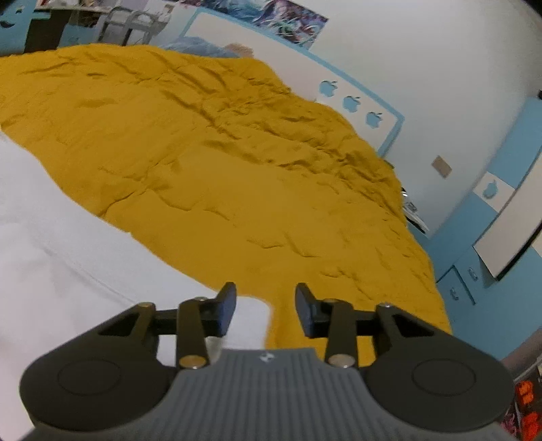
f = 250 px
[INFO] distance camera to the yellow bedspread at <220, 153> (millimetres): 482
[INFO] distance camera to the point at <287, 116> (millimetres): 994
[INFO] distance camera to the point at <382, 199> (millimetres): 1001
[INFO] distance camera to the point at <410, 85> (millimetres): 1273
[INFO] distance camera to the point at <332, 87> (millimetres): 1356
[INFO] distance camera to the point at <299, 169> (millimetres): 659
